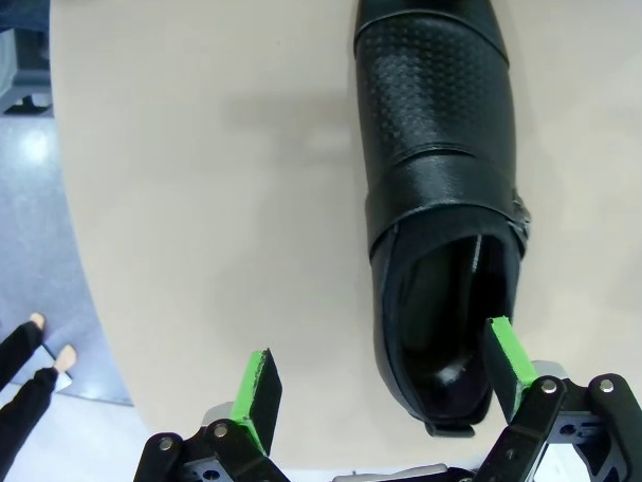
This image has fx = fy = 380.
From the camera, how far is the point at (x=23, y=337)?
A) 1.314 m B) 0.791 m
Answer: A)
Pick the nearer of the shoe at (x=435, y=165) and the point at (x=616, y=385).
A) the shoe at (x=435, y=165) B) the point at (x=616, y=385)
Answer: B)
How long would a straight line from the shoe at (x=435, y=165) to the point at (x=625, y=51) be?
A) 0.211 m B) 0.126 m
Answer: A)
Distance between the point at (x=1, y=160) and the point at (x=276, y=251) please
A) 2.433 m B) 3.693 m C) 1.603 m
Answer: C)
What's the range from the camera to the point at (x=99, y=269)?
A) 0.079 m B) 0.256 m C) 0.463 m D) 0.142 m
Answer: B)
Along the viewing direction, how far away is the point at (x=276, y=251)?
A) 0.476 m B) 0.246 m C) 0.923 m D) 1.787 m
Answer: B)
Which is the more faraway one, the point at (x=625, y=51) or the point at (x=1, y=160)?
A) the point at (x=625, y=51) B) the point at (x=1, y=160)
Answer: B)
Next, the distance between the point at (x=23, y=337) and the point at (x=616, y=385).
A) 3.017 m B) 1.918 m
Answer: B)
